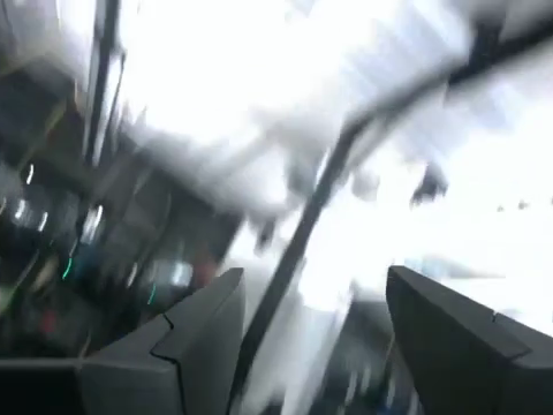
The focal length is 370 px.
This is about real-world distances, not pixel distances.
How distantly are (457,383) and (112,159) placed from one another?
4.533 meters

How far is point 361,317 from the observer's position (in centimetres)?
438.3

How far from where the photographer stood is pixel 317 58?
6.907 ft

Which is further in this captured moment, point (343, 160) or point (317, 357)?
point (317, 357)

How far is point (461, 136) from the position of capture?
229.6cm

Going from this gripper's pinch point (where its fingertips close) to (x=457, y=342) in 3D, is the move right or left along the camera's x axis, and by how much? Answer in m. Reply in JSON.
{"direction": "right", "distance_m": 0.022}

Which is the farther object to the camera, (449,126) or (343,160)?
(449,126)

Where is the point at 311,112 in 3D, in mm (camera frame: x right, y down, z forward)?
(237, -634, 2491)

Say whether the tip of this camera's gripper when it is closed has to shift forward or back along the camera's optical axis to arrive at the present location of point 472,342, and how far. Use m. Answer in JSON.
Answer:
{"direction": "back", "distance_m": 0.043}

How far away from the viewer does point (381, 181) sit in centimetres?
301.6

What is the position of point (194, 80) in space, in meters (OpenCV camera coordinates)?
(-0.588, -0.913, 2.696)

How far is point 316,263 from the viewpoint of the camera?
13.454 feet

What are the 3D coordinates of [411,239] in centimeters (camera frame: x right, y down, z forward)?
(125.3, 29.2, 340.7)

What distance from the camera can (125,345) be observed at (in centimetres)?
6.3

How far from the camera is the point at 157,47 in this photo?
8.519 feet

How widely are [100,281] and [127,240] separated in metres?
0.492

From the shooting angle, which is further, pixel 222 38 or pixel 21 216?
pixel 21 216

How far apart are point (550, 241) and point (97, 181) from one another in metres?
4.227

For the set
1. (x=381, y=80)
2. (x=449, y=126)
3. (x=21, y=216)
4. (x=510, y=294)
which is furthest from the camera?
(x=21, y=216)

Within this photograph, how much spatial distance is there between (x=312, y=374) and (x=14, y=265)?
3187mm

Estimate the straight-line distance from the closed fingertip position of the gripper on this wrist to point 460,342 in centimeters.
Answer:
4.6

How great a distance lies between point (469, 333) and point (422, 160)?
2.777 metres

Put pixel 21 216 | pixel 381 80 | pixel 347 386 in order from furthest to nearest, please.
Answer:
pixel 347 386
pixel 21 216
pixel 381 80

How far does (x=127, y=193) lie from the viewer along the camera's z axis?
4.141m

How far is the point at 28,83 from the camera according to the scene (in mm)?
4044

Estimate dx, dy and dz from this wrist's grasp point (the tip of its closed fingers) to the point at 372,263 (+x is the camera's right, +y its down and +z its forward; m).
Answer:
(0.983, 0.556, 3.711)

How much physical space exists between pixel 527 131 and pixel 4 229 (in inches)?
177.77
